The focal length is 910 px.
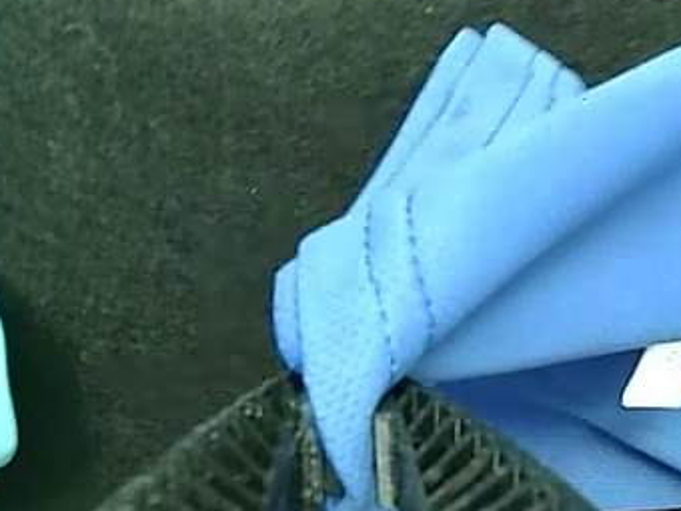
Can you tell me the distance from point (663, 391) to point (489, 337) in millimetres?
43

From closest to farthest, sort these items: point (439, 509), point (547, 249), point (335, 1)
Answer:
point (439, 509) → point (547, 249) → point (335, 1)

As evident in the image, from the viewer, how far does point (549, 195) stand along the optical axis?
13.9cm

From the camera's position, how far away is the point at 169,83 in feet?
0.689

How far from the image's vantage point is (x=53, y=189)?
218 millimetres

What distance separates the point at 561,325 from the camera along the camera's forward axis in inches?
6.02

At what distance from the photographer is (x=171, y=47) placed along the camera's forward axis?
20.8 centimetres

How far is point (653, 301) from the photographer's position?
155 millimetres

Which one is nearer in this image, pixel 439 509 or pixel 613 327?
pixel 439 509

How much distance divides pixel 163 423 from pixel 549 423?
94 mm

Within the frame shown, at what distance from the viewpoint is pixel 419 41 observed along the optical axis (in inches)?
7.92

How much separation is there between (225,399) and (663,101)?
5.00 inches

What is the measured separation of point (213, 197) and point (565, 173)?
98mm

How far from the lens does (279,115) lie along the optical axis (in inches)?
8.18

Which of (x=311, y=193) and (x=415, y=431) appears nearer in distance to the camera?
(x=415, y=431)

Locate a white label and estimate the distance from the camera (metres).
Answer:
(669, 373), 0.168 metres

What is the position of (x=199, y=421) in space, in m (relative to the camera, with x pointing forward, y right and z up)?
(0.223, -0.033, -0.040)

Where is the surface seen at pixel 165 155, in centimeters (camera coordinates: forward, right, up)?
(21.3, -4.0, 2.3)
